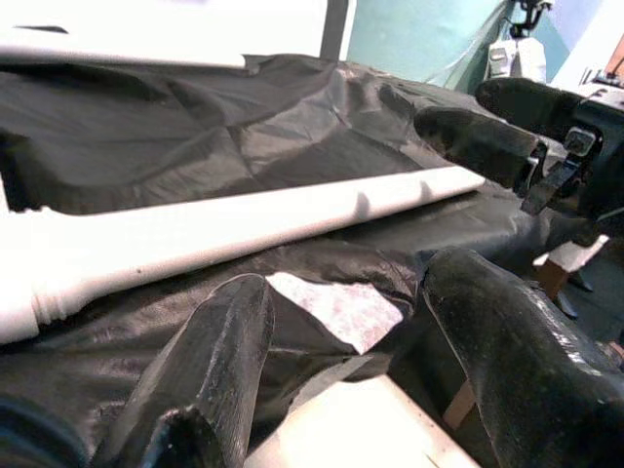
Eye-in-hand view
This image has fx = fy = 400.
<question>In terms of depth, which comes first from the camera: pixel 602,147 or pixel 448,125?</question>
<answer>Pixel 602,147</answer>
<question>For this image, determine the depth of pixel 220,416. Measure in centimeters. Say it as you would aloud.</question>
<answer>Six centimetres</answer>
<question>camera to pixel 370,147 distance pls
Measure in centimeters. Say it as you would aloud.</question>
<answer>Forty-three centimetres</answer>
